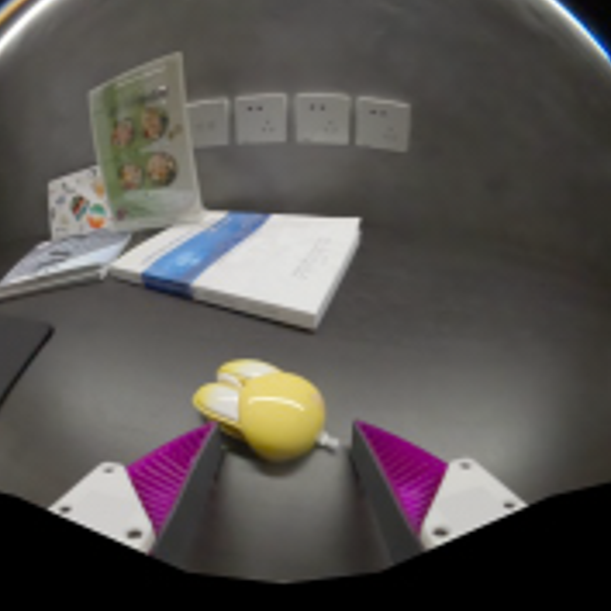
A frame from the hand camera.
Q: Which is closer to the camera if you compare the spot at (478, 201) and the spot at (91, 422)?
A: The spot at (91, 422)
Q: Which is closer to the camera if you compare the spot at (226, 212) and the spot at (132, 329)?
A: The spot at (132, 329)
Q: Which is closer to the camera if you compare the spot at (212, 239) and the spot at (457, 415)?
A: The spot at (457, 415)
Q: What's the z-distance of the spot at (443, 153) from the camera? (in mm)
A: 436 millimetres
Q: How far is the spot at (226, 212) to the spot at (132, 329)? (in mm)
A: 294 millimetres
